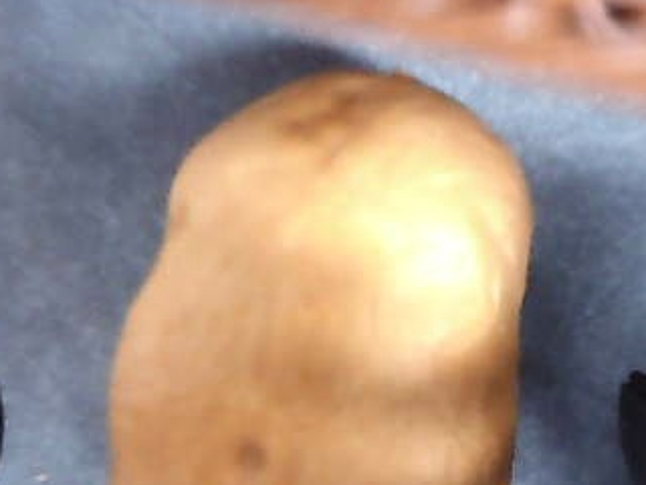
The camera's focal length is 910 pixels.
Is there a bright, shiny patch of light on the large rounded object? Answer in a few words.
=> Yes, there is.
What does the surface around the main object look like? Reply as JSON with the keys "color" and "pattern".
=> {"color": "blue-grey", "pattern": "plain"}
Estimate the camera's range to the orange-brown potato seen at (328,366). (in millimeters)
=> 117
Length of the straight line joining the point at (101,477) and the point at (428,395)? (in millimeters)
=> 89
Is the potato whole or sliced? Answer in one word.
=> Whole
